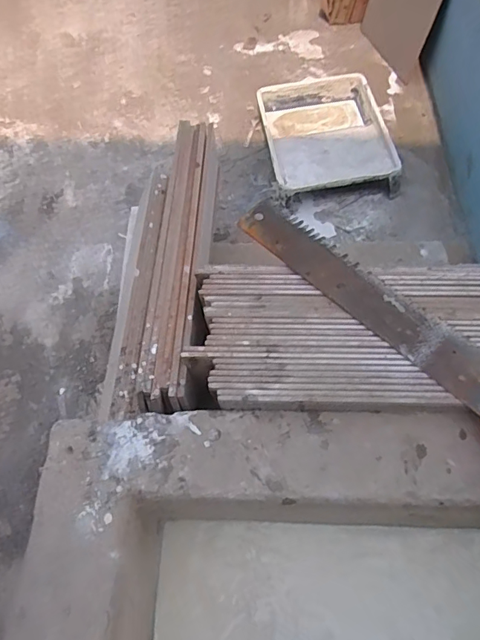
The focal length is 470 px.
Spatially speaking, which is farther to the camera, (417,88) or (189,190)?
(417,88)

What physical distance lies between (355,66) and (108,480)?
126.6 centimetres

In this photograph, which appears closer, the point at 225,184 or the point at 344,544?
the point at 344,544

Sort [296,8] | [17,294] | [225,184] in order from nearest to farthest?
[17,294], [225,184], [296,8]

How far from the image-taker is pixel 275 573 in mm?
673

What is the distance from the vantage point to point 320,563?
2.231ft

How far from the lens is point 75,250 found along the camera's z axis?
106.4cm

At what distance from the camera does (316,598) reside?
66.0 cm

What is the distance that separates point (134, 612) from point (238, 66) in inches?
53.26

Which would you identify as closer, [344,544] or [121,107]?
[344,544]

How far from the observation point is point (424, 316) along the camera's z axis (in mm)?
569

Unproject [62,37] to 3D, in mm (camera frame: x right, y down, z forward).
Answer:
(-546, -869, 1454)

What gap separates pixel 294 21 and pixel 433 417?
1406mm

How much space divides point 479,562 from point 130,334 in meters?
0.602

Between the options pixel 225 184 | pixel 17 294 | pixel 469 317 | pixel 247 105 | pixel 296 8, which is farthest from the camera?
pixel 296 8

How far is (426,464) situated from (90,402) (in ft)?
2.027

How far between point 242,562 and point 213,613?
76 mm

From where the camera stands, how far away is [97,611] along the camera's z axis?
1.586ft

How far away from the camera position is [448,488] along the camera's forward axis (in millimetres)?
514

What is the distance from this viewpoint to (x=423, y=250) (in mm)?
903

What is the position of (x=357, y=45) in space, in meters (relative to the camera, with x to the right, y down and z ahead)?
(0.338, -0.787, 1.357)

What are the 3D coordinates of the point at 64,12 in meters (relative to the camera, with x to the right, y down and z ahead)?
(-0.590, -1.036, 1.594)

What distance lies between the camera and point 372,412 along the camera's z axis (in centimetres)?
56.0
